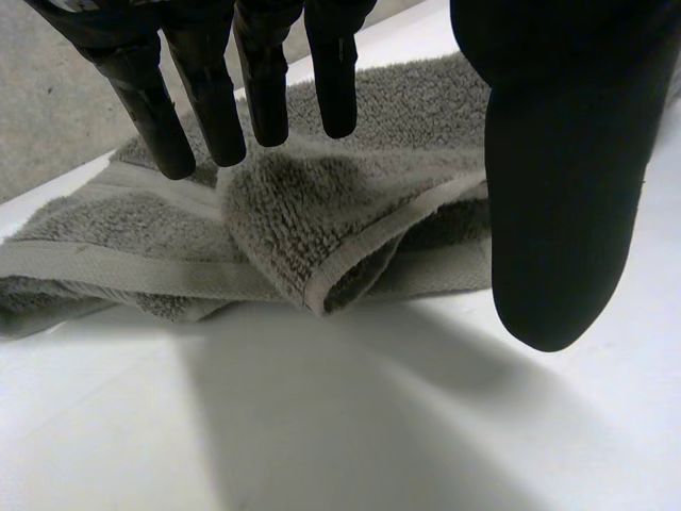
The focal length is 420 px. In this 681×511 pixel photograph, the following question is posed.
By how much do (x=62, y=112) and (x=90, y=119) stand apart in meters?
0.034

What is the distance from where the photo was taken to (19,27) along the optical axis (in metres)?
0.520

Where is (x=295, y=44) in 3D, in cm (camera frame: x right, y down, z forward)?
(-7.9, -36.6, 70.7)

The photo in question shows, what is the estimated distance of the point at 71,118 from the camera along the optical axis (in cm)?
57.9

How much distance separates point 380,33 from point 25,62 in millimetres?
529

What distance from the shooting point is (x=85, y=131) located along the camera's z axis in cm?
59.3

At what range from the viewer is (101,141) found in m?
0.607

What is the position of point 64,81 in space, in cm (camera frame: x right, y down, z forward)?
(-37.6, -24.1, 56.1)

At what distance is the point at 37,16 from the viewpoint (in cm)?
52.6

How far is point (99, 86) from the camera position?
583 millimetres

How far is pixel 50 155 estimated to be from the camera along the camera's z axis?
581 millimetres

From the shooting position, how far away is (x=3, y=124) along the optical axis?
54.3 cm

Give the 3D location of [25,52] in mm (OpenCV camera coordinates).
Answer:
(-405, -264, 530)

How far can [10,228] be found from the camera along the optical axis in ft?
1.629
